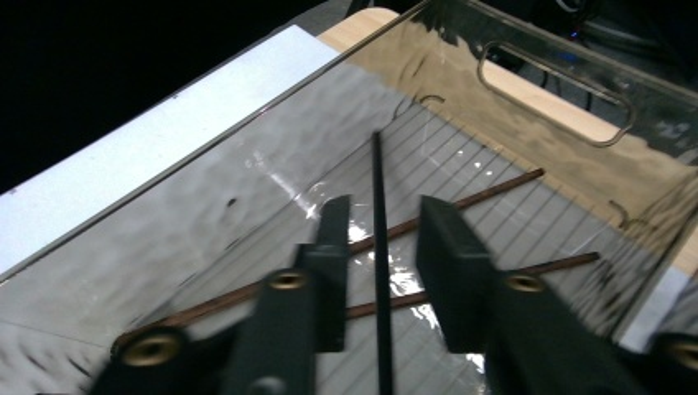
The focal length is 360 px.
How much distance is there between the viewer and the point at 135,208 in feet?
0.480

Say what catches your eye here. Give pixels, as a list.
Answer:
- black chopstick [379, 247]

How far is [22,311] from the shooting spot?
13.6 centimetres

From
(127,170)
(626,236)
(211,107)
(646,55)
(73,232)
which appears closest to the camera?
(73,232)

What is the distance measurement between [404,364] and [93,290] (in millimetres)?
144

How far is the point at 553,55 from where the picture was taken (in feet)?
0.570

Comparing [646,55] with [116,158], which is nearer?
[116,158]

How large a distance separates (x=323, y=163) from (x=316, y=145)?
0.059 feet

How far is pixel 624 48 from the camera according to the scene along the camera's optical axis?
1.170 metres

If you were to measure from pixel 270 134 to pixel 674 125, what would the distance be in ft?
0.596

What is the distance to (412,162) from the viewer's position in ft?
0.749

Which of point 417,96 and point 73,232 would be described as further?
point 417,96

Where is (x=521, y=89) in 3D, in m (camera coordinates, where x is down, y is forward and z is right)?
(-0.065, 0.213, 0.104)

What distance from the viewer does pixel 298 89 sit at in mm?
168

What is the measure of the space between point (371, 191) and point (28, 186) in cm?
23.5

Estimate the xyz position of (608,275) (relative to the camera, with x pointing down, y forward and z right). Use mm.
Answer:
(37, 170, 125)

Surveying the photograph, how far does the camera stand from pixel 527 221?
0.199 m

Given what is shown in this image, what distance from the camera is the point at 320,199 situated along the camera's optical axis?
0.219 meters
